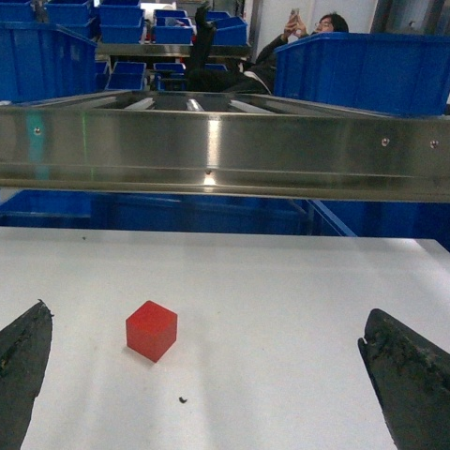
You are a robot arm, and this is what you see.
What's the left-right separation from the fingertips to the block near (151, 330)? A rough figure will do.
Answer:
Approximately 0.03 m to the left.
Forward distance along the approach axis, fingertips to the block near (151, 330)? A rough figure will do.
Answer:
I'd say 0.17 m.
